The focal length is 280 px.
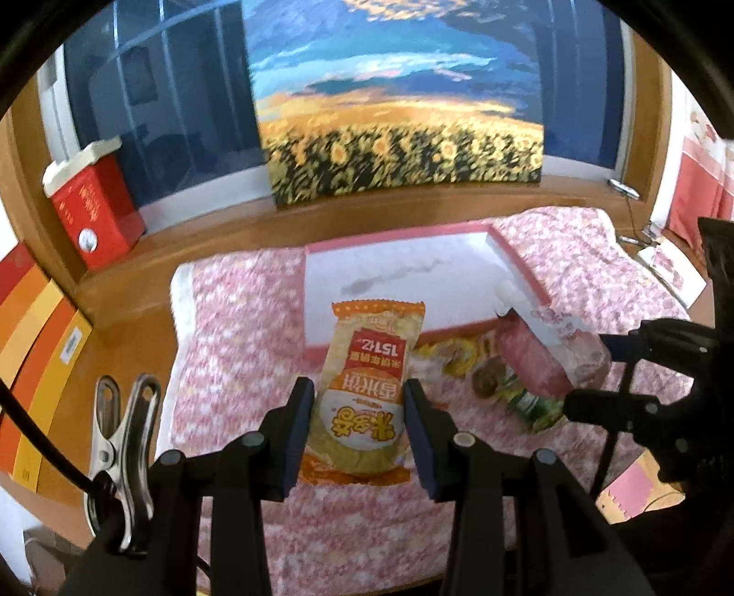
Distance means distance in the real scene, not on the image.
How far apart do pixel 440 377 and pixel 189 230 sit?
1.401 feet

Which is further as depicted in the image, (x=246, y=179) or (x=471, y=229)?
(x=246, y=179)

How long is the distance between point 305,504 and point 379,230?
363 millimetres

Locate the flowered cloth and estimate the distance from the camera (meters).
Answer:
(228, 344), 0.289 meters

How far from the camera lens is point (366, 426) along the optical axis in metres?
0.102

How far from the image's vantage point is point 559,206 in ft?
1.456

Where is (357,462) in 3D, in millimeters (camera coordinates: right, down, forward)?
(-3, 64, 97)

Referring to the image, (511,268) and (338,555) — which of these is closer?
(338,555)

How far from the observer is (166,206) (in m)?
0.424

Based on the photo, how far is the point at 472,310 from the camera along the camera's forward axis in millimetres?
316

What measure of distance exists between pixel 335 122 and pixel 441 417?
386 millimetres

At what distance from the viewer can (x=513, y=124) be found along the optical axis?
1.238 feet

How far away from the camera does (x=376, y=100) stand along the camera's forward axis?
329 mm

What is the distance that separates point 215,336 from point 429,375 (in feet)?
0.798

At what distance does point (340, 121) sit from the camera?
0.338 meters

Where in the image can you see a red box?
[91,211]

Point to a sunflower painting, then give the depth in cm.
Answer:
(404, 151), 38.2 cm

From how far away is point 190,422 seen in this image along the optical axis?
22.2 centimetres

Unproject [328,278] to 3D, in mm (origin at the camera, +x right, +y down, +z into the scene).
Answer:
(-50, -26, 369)

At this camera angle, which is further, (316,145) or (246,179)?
(246,179)

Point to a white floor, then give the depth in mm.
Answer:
(412, 275), 364 mm
